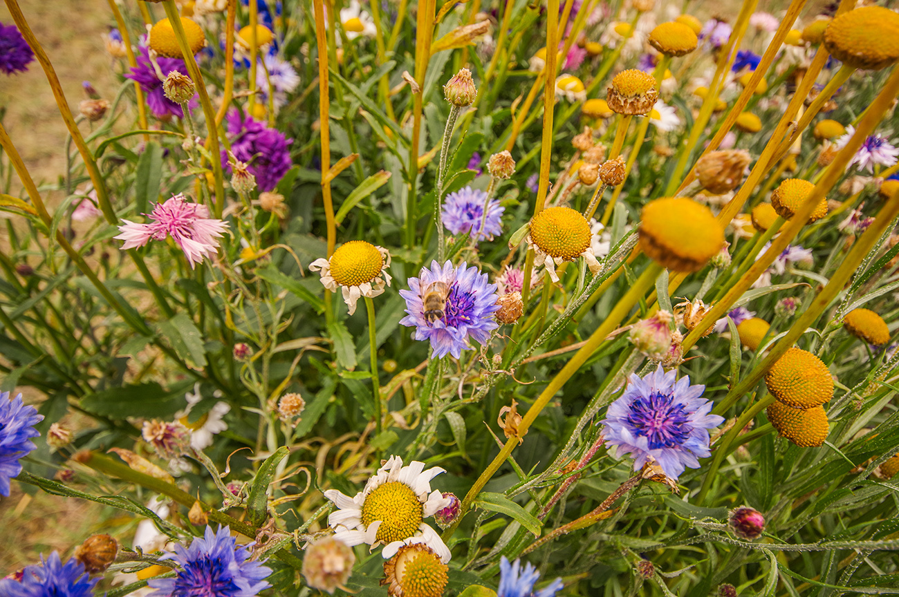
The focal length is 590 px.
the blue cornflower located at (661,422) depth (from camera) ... 20cm
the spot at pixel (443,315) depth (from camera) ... 21cm
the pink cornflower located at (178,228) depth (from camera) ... 24cm
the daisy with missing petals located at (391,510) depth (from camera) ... 21cm
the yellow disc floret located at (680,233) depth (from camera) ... 14cm
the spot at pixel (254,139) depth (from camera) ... 34cm
